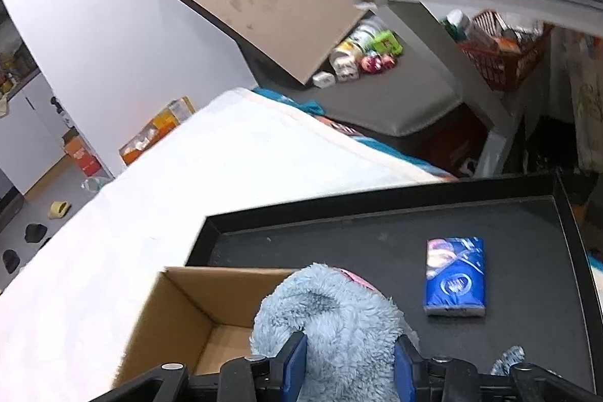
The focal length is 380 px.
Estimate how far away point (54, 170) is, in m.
2.027
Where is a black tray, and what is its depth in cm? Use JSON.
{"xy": [542, 296], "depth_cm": 29.7}
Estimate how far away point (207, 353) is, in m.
0.342
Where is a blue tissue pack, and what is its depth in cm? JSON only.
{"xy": [455, 262], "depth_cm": 31.8}
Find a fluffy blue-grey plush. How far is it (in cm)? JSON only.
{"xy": [353, 326], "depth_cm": 12.9}
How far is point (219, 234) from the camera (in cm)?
45.7
